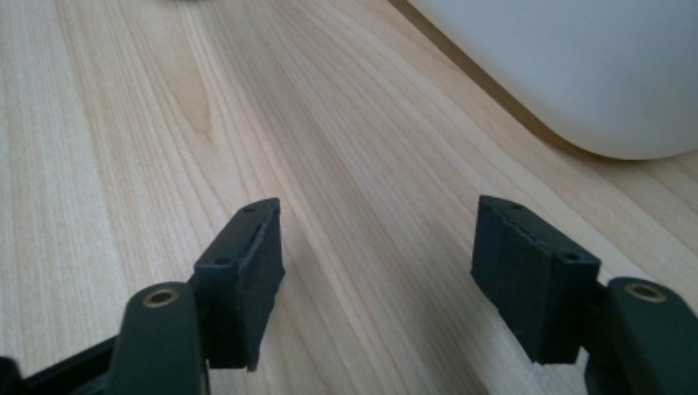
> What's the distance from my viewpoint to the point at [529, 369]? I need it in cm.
The z-distance from the camera to the point at [529, 369] is 9.3 cm.
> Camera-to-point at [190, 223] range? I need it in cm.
The distance between the lens and the point at [190, 223] is 11.5 cm.
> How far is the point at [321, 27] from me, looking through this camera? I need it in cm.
The depth of the point at [321, 27] is 16.8 cm.
